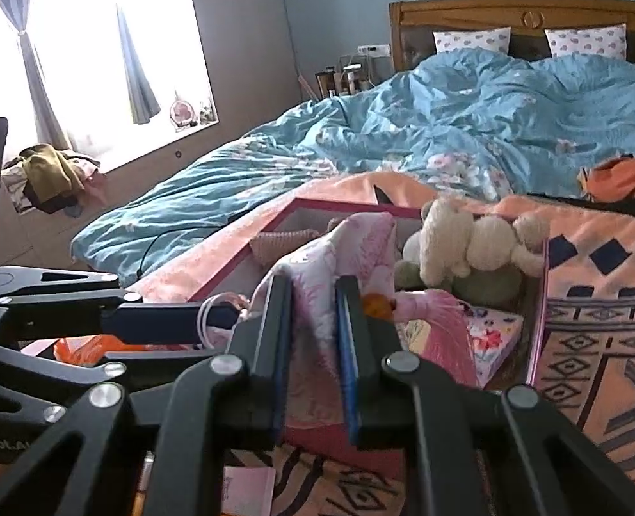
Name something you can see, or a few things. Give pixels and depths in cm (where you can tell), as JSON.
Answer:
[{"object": "blue duvet", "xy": [456, 119]}, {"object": "pink fabric", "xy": [314, 298], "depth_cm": 11.6}]

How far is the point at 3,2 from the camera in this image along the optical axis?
134.0 cm

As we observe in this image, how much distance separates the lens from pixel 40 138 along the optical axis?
1.837 m

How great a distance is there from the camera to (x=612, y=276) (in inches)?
14.69

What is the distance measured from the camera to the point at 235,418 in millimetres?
73

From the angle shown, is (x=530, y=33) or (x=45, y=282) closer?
(x=45, y=282)

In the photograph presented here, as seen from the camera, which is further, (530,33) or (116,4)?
(116,4)

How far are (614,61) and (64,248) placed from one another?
2.920 metres

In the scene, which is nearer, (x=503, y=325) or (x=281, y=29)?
(x=503, y=325)

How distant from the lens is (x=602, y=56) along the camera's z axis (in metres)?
1.212

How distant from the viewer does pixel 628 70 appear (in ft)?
3.652

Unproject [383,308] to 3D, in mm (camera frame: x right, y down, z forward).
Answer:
(22, 17, 131)

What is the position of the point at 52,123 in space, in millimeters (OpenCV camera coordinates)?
(-1588, -727, 1855)

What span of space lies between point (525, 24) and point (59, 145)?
2.737 m

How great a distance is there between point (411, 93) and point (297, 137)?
603 mm

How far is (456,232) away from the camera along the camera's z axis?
0.317 meters

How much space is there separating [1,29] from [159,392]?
2.580 meters

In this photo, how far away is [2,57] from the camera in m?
1.496
